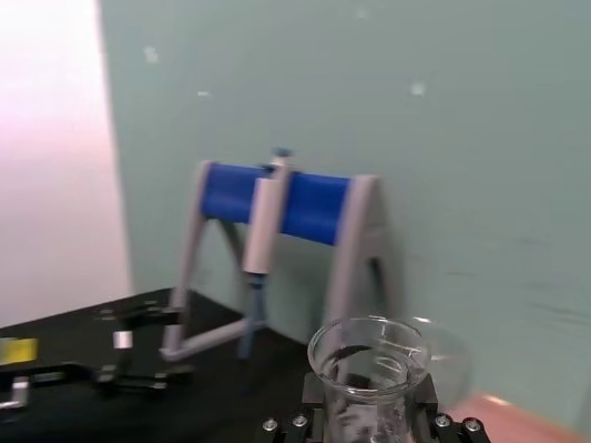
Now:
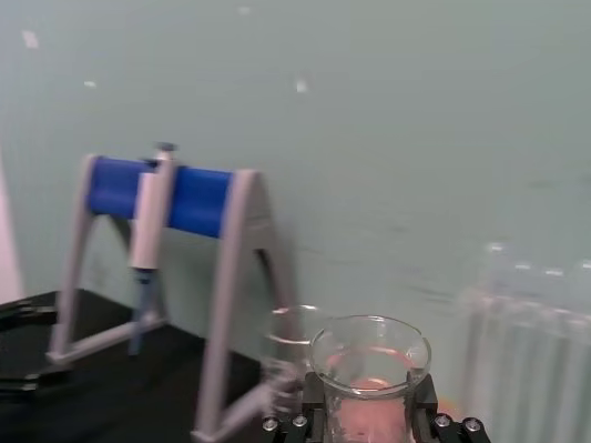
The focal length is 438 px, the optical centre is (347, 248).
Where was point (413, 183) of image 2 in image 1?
[547, 190]
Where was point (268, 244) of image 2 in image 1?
[383, 253]
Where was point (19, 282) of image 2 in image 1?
[129, 280]
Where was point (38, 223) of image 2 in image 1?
[150, 225]
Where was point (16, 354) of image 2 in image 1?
[133, 349]
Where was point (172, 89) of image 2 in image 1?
[282, 95]
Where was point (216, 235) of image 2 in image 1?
[331, 242]
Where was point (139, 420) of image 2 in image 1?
[247, 424]
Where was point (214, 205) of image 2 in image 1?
[329, 212]
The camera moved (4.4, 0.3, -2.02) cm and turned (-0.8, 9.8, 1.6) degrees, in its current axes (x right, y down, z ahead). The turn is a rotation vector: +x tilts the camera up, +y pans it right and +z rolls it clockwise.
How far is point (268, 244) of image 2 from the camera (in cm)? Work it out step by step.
In image 1: (383, 253)
Lens distortion: small
Without the rotation = (383, 253) rotated by (0.8, -9.8, -1.6) degrees = (308, 247)
Disparity in x = 308 - 268 = 40 px
Pixels from centre = 308 - 347 = -39 px
Depth = (focal length * move right - pixels from centre * move ahead) / disparity = (438 * 4.4 - (-39) * (-2.02)) / 40 = (1927.2 - 78.78) / 40 = 1848.42 / 40 = 46.2 cm
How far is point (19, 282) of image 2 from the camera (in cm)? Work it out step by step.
In image 1: (129, 280)
Lens distortion: small
Without the rotation = (129, 280) rotated by (0.8, -9.8, -1.6) degrees = (27, 285)
Disparity in x = 27 - 19 = 8 px, too small to triangulate
Depth by eye: about 102.6 cm
